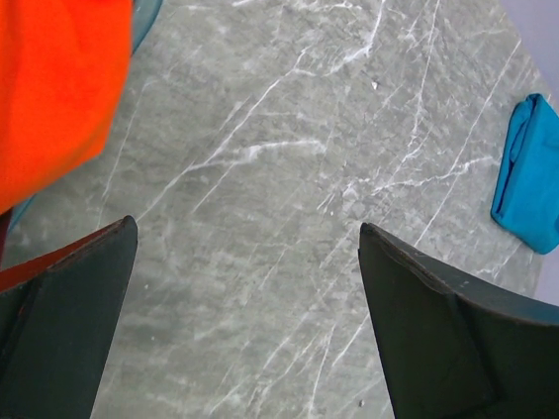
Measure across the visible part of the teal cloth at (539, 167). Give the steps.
Real span ~ 23.6 cm
Edges: (524, 241), (552, 109)
Apparent span = sqrt((552 - 524)**2 + (241 - 109)**2) = 135 px
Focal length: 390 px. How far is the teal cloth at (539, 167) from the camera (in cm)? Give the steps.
Distance = focal length * real span / apparent span = 390 * 23.6 / 135 = 68.2 cm
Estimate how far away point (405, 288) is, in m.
0.101
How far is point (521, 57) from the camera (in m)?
0.663
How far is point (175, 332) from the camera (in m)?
0.325
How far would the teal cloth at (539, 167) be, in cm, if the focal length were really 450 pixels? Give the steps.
Distance = focal length * real span / apparent span = 450 * 23.6 / 135 = 78.7 cm
